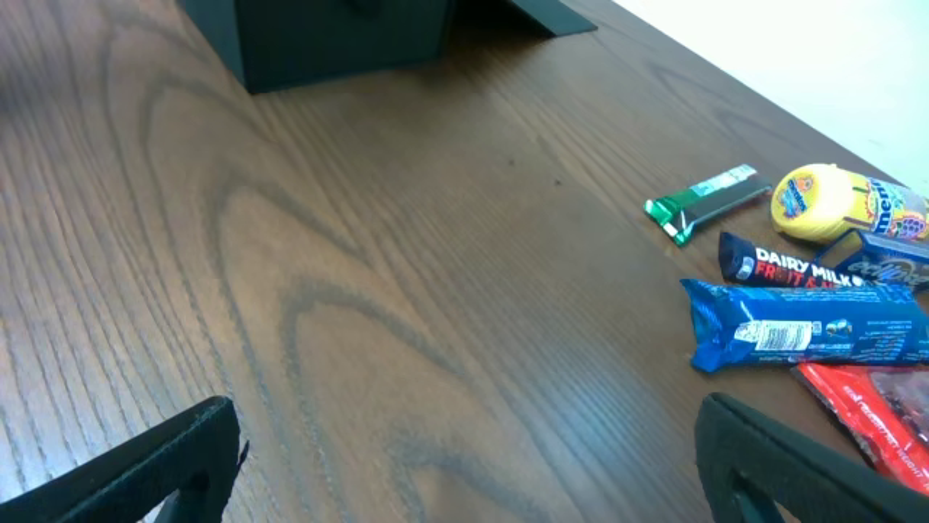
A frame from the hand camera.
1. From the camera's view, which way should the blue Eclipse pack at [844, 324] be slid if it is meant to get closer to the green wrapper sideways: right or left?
left
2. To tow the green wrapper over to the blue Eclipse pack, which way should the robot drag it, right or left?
right
